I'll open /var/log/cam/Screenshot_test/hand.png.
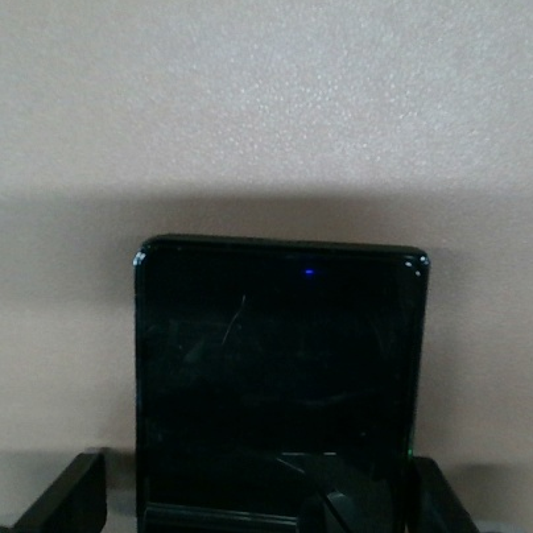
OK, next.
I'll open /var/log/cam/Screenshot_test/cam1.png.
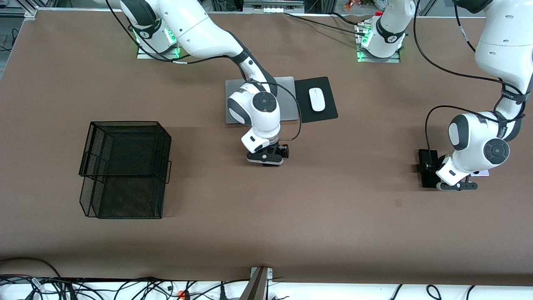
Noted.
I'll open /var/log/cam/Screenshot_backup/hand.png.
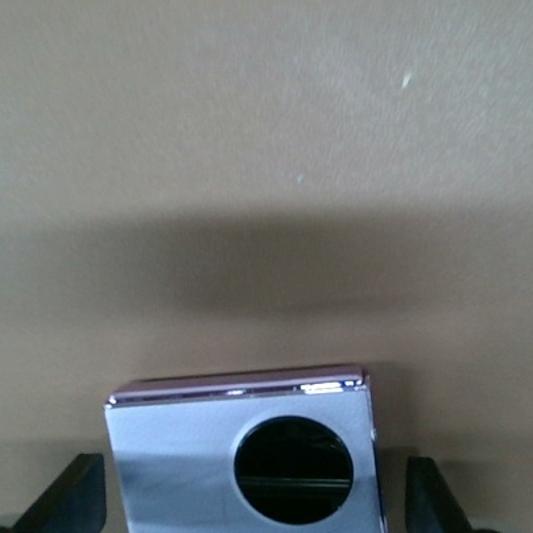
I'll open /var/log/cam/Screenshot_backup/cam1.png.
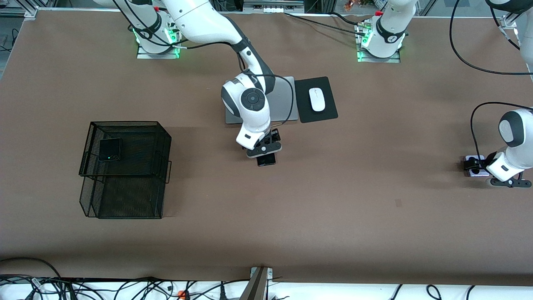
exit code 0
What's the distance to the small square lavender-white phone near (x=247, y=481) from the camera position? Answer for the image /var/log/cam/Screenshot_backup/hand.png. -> around 13.4 cm
